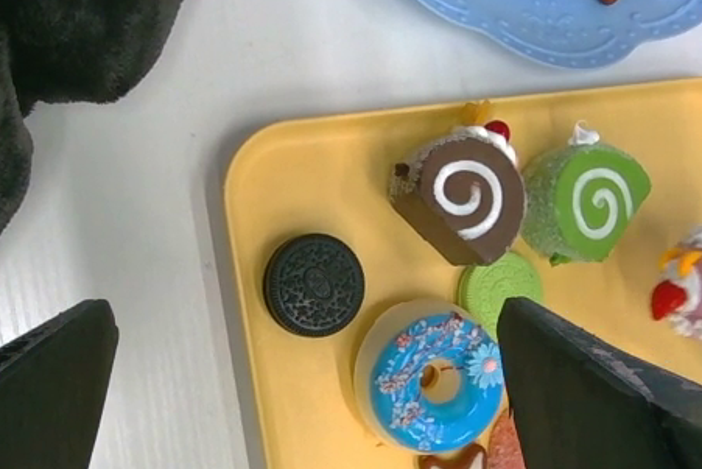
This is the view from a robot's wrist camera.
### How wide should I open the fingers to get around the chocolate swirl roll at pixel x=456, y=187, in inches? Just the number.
2.3

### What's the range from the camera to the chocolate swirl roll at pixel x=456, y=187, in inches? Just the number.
11.7

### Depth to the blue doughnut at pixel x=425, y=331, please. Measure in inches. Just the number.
11.5

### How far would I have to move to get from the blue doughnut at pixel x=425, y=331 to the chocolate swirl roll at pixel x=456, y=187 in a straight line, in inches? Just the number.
2.5

